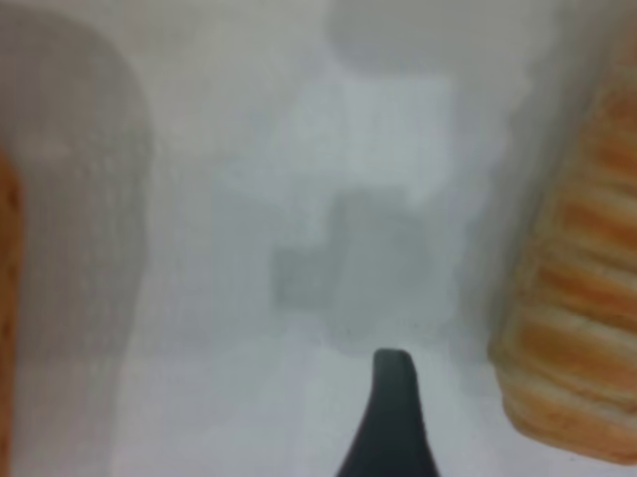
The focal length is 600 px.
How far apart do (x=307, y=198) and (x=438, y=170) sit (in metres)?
0.042

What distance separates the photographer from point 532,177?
189 millimetres

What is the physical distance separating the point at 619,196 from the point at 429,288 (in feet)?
0.209

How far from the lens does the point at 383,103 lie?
18.5 centimetres

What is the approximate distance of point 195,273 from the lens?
0.199 metres

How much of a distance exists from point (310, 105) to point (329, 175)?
22 mm

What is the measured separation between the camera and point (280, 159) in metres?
0.190

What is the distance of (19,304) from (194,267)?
2.36 inches

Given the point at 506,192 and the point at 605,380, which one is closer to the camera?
the point at 605,380

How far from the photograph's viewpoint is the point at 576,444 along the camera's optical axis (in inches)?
6.83

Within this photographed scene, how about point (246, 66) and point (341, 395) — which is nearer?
point (246, 66)

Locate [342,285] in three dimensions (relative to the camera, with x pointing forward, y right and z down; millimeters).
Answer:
(199, 10, 14)

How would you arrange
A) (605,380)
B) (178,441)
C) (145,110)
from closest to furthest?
(605,380)
(145,110)
(178,441)

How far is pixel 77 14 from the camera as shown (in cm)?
18.1

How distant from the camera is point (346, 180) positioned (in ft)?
0.625

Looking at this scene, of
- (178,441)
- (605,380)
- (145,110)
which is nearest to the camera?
(605,380)

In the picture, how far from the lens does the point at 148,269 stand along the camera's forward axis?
0.199 meters

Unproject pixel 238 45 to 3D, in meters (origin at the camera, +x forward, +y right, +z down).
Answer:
(0.182, -0.023, -0.059)

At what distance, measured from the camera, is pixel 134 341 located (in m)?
0.205

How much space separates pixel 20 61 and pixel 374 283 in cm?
12.9

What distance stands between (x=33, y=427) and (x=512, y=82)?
0.644 feet

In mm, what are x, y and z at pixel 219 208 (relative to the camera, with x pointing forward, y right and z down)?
(194, -30, -11)
